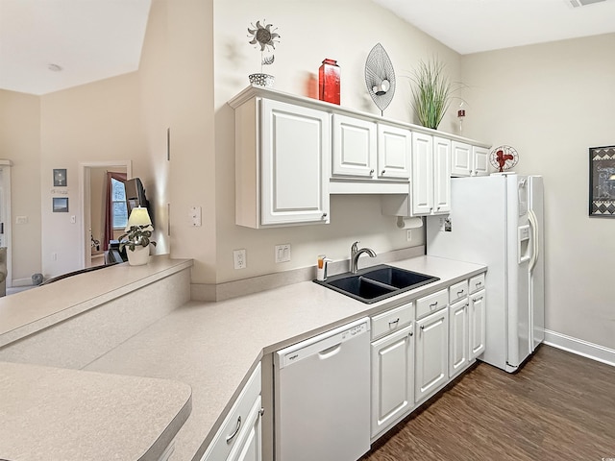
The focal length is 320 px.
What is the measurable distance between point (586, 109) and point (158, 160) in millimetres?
4026

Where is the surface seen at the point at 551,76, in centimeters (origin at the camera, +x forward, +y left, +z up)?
(314, -242, 153)

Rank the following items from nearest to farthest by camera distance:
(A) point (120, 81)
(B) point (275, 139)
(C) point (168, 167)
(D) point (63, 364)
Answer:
1. (D) point (63, 364)
2. (B) point (275, 139)
3. (C) point (168, 167)
4. (A) point (120, 81)

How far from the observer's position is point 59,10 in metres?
2.89

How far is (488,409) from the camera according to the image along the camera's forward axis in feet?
7.30

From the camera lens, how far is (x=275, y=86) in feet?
6.94

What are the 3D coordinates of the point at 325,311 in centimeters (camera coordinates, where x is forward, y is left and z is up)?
(172, -10, -44)

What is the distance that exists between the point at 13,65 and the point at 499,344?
257 inches

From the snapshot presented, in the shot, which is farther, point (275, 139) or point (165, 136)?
point (165, 136)

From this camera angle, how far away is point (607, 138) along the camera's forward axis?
9.38 ft

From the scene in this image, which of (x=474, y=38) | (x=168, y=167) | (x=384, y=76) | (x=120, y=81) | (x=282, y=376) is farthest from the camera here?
(x=120, y=81)

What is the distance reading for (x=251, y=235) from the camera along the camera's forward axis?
6.67ft

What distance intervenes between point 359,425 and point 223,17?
245 cm

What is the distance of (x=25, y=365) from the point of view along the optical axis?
30.0 inches

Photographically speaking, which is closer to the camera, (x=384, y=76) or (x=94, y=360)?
(x=94, y=360)

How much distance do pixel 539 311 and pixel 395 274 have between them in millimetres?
1648

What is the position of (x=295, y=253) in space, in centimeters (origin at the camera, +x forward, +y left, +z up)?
(225, 9, -16)

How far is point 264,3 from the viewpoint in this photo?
203 centimetres

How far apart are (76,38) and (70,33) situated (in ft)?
0.50

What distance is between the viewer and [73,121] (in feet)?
16.6

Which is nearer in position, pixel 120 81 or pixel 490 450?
pixel 490 450

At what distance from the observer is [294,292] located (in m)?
2.05

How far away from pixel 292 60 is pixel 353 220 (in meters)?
1.26
